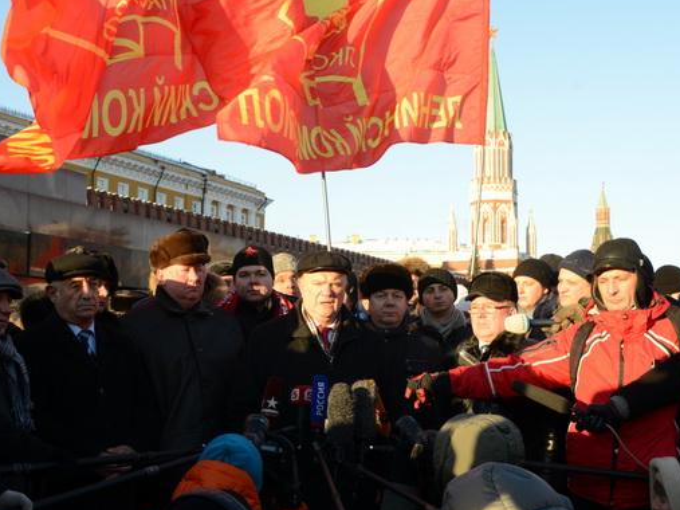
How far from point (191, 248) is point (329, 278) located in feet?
2.54

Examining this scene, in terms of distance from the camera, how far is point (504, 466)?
228 cm

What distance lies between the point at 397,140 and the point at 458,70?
26.7 inches

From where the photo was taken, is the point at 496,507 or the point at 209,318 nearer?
the point at 496,507

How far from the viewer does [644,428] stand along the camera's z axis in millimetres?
4400

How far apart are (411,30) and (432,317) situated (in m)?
2.09

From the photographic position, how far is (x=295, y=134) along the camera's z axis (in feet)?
22.8

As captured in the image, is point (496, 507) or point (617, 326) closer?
point (496, 507)

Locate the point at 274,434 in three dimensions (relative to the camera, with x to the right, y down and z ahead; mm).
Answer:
(-240, 652, 3691)

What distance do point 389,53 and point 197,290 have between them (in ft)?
9.87

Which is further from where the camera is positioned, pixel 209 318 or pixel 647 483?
pixel 209 318

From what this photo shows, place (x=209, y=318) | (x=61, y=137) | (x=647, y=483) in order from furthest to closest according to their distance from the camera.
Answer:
1. (x=61, y=137)
2. (x=209, y=318)
3. (x=647, y=483)

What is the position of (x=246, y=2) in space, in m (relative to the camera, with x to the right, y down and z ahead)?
(-0.66, -1.78, 7.24)

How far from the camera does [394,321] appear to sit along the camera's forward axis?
233 inches

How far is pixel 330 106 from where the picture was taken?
7.22 m

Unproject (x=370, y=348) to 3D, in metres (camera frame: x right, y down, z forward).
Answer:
(0.15, 0.44, 4.84)

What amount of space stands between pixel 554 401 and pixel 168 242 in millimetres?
2025

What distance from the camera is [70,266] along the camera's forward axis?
4.83 meters

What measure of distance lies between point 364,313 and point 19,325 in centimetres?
289

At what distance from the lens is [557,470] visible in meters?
4.24

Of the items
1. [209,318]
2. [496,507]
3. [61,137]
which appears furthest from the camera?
[61,137]

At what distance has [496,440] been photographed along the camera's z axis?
3.47 m

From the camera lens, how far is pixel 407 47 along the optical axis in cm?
744
